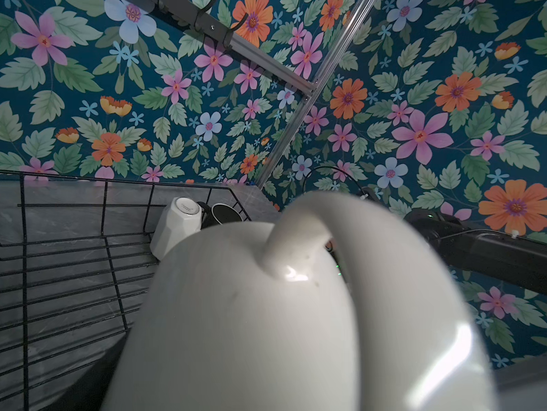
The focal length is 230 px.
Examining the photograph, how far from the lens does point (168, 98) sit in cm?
54.1

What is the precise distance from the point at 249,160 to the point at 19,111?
2.088 ft

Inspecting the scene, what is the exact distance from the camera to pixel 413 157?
70.6 centimetres

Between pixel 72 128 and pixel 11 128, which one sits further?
pixel 72 128

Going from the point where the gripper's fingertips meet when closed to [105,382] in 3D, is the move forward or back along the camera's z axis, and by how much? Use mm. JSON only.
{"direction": "back", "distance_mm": 34}

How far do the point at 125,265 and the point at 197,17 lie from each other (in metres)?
0.468

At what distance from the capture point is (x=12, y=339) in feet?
0.853

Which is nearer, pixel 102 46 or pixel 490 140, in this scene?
pixel 102 46

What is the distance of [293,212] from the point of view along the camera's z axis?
2.67 inches

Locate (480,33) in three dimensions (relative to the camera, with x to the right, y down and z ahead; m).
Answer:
(0.495, -0.388, 0.614)

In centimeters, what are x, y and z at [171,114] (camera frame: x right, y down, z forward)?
(-26.6, -21.9, 57.2)

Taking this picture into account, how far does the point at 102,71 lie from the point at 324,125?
2.211ft

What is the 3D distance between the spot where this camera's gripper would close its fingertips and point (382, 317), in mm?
64

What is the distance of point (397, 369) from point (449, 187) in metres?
0.767

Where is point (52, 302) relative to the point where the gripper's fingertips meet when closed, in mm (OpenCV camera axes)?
(-321, 83, 217)

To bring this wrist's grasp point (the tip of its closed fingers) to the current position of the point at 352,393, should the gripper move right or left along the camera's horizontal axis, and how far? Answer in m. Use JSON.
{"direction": "right", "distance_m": 0.029}

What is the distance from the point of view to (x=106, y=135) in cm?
49.2

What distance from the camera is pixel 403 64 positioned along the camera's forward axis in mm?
707

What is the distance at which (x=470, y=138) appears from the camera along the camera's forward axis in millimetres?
632

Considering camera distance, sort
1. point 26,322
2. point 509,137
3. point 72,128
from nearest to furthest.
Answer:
point 26,322
point 72,128
point 509,137

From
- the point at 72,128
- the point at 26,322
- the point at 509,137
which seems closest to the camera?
the point at 26,322

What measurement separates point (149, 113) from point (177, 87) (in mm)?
91

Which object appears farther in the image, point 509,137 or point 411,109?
point 411,109

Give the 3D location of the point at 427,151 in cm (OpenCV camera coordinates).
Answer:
(42.4, -14.0, 68.5)

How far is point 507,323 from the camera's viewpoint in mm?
613

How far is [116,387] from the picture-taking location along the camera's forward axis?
0.057 metres

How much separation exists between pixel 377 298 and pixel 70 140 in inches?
24.58
